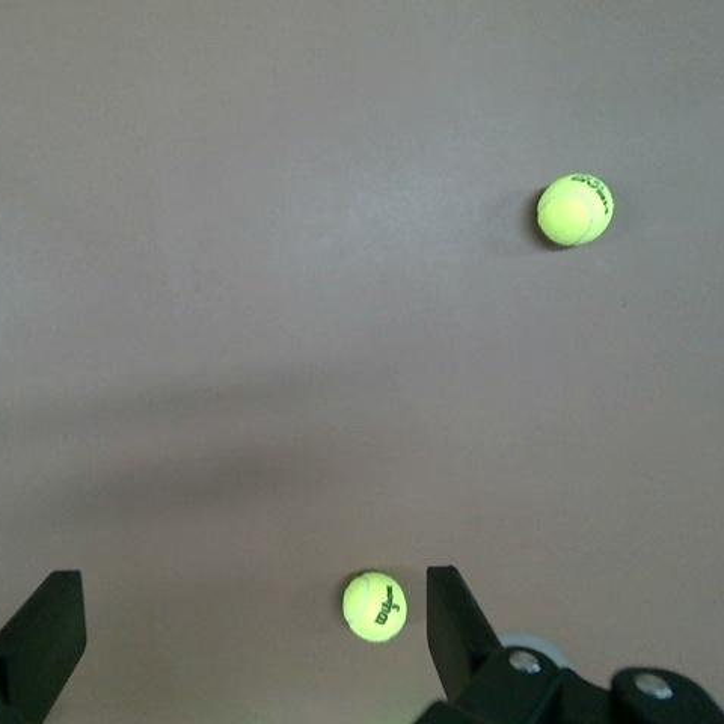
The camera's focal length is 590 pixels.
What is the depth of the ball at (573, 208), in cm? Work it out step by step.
Real span ≈ 6.6 cm
Edges: (550, 185), (599, 234)
Span in pixels = √((599 - 550)² + (234 - 185)²) = 69 px
Distance = focal length · real span / span in pixels = 590 · 6.6 / 69 = 56.4 cm
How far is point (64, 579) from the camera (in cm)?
16.3
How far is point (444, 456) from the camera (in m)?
0.636
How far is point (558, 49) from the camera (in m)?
0.575
